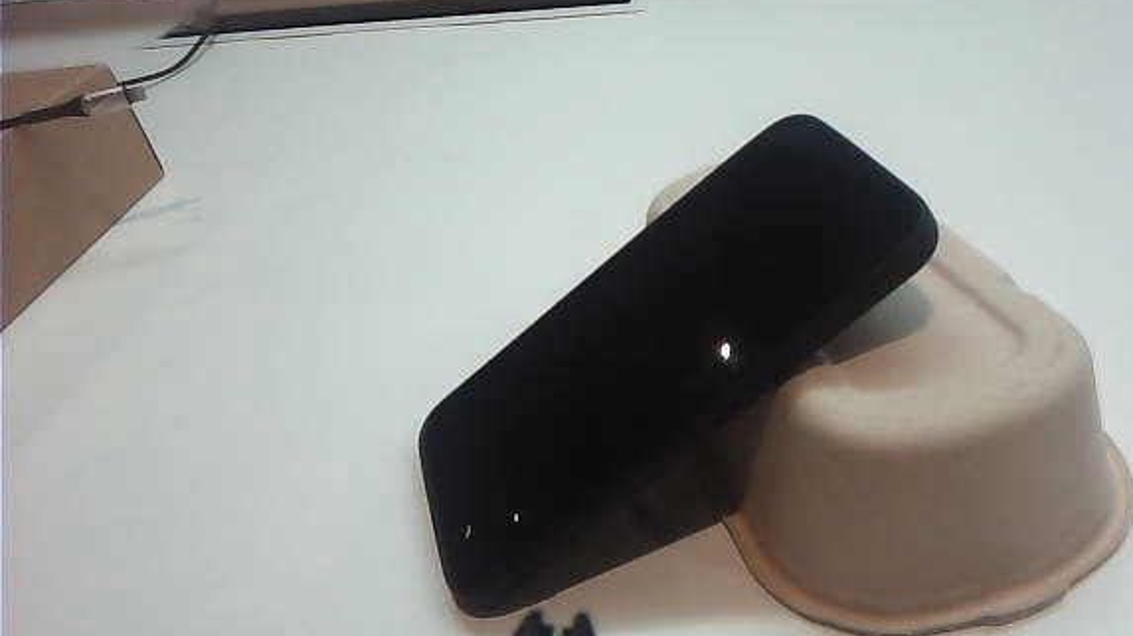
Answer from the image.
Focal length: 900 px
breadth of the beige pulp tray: 10.2 cm
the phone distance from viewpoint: 24.7 cm
